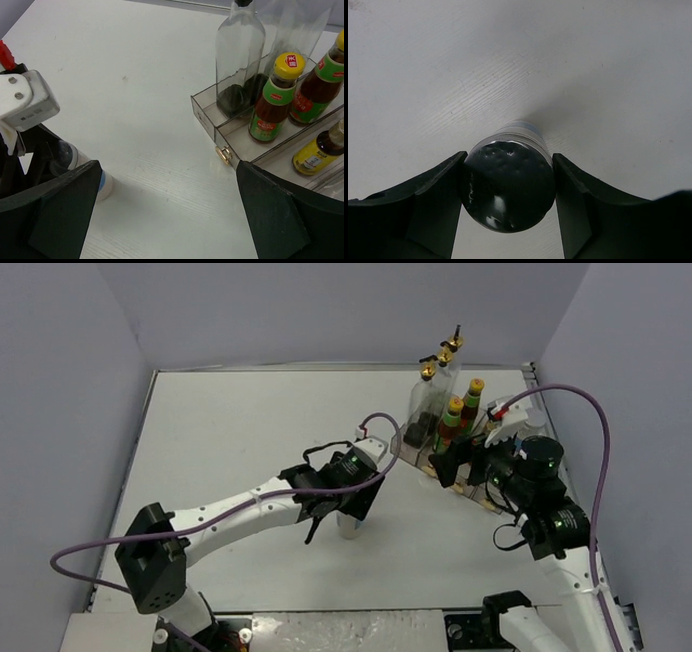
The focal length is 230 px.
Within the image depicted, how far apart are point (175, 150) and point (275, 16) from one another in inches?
10.72

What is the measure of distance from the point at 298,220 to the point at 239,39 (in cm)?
26.5

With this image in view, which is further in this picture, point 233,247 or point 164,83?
point 164,83

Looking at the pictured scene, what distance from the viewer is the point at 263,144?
423mm

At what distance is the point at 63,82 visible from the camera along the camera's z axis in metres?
0.57

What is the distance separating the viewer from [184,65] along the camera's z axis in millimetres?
535

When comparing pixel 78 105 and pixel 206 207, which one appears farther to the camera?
pixel 78 105

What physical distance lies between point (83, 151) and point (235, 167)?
1.021ft

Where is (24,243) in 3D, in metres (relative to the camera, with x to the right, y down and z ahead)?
(-0.048, 0.037, 0.072)

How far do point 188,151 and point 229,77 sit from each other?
0.16 m

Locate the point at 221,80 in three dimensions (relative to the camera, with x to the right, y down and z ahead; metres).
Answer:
(0.080, -0.080, 0.375)

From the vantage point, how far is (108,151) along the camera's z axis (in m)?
0.47

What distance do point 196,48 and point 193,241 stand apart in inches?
16.63

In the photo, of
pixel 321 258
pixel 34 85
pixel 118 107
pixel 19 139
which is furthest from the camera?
pixel 118 107

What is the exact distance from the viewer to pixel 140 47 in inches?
23.03

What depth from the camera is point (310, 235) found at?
0.228 ft

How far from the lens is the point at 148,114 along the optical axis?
49.2 centimetres

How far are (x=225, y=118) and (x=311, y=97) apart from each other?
0.15 m

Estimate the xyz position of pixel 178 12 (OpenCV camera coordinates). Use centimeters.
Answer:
(1.7, -31.7, 61.7)

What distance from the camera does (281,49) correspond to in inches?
12.78

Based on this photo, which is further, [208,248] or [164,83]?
[164,83]

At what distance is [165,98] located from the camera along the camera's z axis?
0.50 m

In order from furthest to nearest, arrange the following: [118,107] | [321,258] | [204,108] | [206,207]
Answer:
[118,107] > [204,108] > [206,207] > [321,258]
